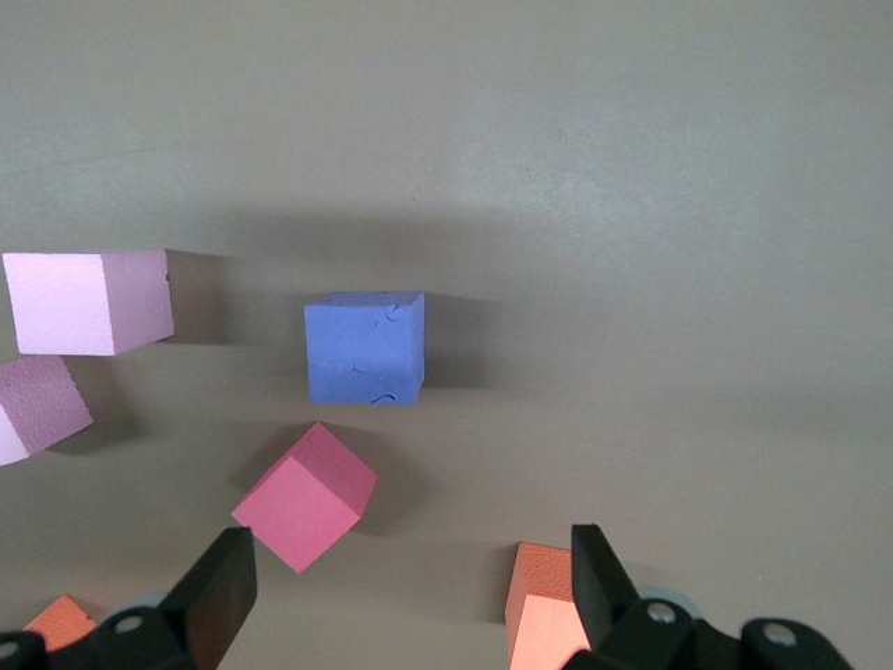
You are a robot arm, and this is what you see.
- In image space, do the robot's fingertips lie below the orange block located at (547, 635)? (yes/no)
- no
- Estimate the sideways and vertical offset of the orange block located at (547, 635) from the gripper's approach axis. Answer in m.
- 0.076 m to the right; 0.152 m down
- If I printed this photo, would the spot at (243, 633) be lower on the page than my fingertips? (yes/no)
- yes
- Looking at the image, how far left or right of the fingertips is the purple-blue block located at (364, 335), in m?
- 0.036 m to the left
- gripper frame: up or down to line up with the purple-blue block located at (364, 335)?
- up
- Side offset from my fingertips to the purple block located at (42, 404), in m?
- 0.259 m to the left
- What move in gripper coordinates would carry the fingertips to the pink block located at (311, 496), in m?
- 0.073 m to the left; 0.057 m down; 0.164 m forward
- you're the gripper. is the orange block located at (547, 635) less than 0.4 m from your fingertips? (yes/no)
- yes
